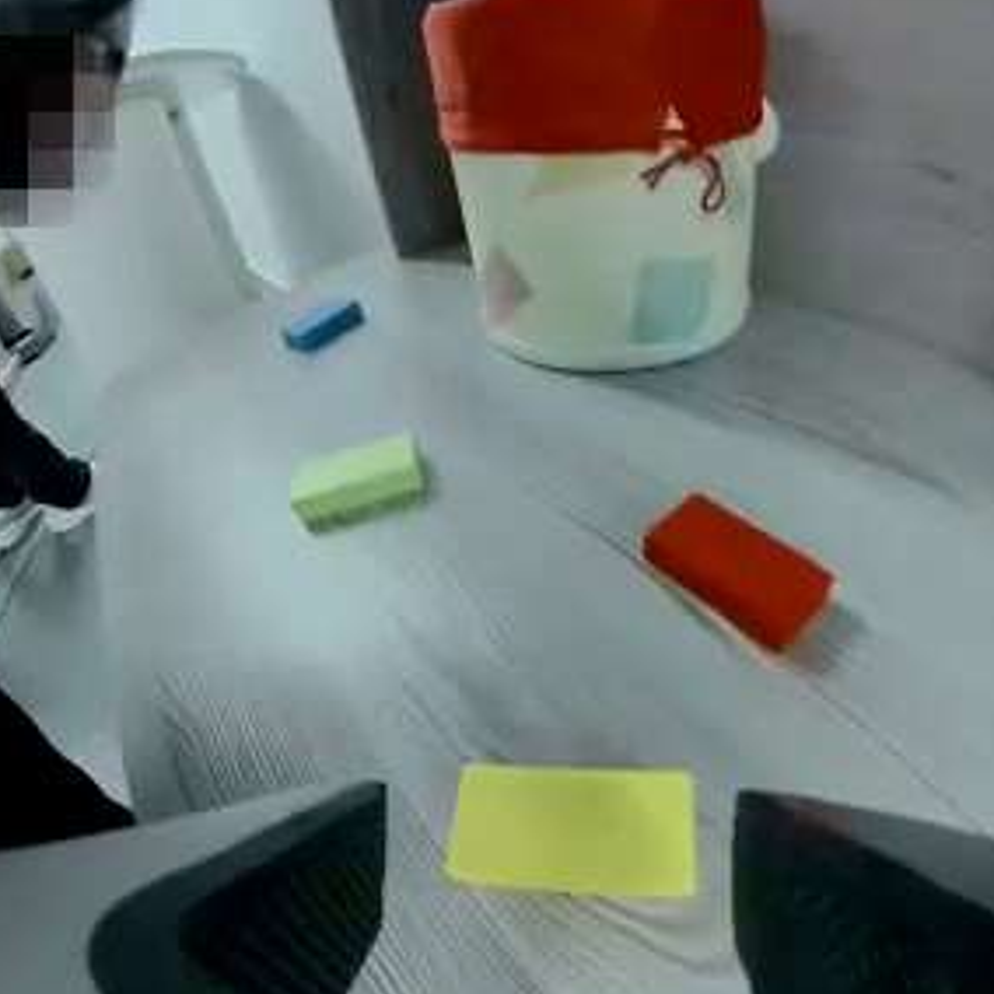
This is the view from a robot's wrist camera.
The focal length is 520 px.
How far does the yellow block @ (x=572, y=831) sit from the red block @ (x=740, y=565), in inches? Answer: They're about 3.9 in apart.
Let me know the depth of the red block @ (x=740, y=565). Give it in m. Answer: 0.172 m from the camera.
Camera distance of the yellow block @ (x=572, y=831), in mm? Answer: The depth is 118 mm.
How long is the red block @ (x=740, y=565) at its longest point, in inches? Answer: Best guess, 2.4 in.
